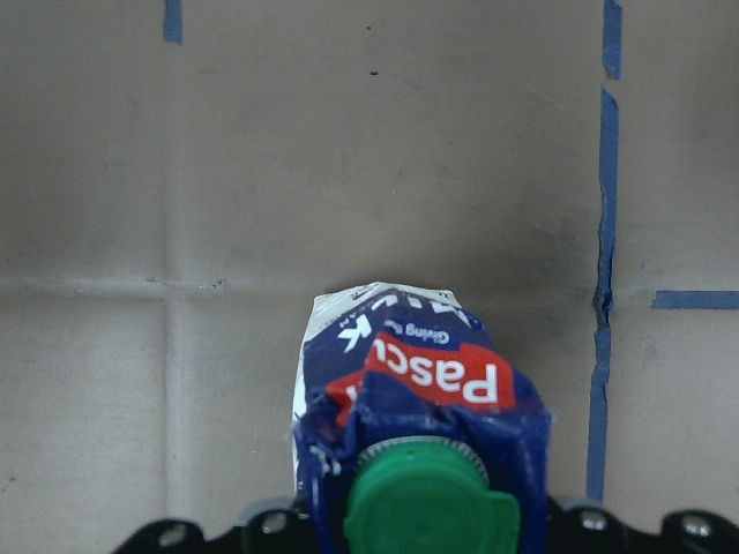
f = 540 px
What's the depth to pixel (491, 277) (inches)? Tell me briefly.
Along the camera's viewing axis, pixel (491, 277) is 11.7 inches out.
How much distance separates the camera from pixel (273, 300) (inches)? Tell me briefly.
The camera sees pixel (273, 300) at a depth of 11.7 inches.
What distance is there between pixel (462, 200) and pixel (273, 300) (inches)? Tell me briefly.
The straight-line distance between pixel (462, 200) and pixel (273, 300) is 4.6 inches.
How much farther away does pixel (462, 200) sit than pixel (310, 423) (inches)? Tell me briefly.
How much farther pixel (462, 200) is than pixel (310, 423) from the camera: 6.9 inches.
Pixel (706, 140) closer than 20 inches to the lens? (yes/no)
Yes
